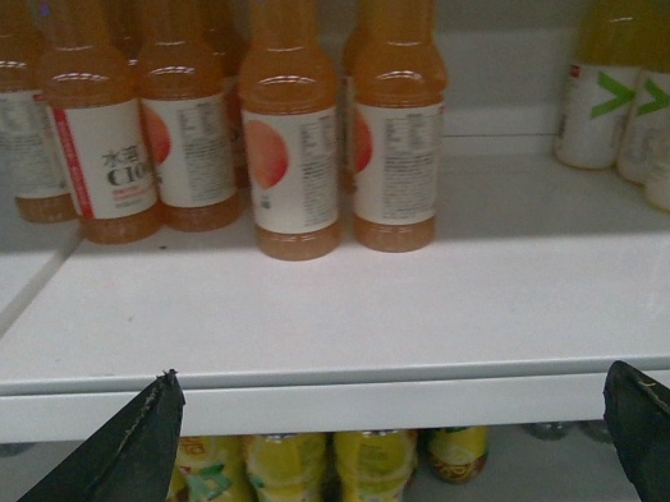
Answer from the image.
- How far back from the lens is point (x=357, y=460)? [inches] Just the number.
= 15.2
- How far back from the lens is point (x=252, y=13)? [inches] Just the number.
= 12.3
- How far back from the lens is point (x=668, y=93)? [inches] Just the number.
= 17.0
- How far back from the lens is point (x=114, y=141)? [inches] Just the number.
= 14.5
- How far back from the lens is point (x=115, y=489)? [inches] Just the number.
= 2.9
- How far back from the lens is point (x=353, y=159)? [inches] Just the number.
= 14.6
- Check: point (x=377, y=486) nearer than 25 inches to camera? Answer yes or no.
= yes
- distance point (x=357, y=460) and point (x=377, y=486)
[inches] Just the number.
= 1.2
